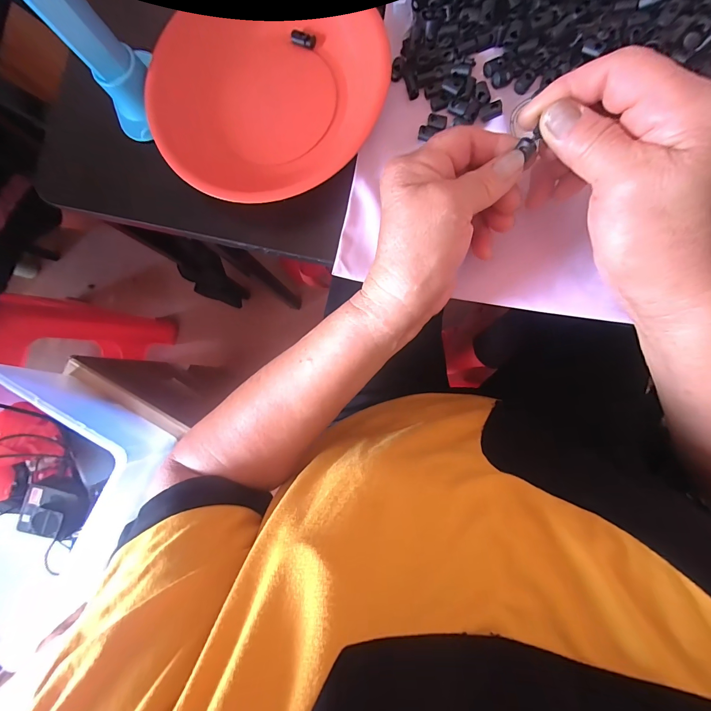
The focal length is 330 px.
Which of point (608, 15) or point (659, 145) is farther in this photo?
point (608, 15)

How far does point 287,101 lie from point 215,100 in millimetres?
61

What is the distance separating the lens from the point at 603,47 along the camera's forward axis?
0.24 metres

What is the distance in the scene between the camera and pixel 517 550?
0.16 m

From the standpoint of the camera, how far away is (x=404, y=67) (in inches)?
10.50

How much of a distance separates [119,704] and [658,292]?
12.19 inches

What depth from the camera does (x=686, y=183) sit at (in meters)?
0.15

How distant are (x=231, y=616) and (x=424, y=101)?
359 millimetres

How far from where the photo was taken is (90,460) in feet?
1.78

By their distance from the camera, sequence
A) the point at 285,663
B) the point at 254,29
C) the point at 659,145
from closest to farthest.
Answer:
the point at 285,663 < the point at 659,145 < the point at 254,29

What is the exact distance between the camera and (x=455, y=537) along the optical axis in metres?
0.16

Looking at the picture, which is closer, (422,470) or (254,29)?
(422,470)

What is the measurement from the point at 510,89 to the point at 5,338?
0.93 metres

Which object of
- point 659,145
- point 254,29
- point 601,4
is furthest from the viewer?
point 254,29

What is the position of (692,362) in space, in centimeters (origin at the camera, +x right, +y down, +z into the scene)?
(19.5, 0.4, 19.3)

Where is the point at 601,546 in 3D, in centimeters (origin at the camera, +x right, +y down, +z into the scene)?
(11.8, 9.2, 16.0)

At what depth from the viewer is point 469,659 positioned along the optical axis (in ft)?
0.43

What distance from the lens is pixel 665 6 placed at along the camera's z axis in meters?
0.23

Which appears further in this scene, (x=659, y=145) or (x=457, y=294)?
(x=457, y=294)

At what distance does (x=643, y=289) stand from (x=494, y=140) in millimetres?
121

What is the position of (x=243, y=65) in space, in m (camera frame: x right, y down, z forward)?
(-0.096, -0.250, 0.287)

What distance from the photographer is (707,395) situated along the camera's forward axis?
0.20 meters

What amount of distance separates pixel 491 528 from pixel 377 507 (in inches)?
2.31
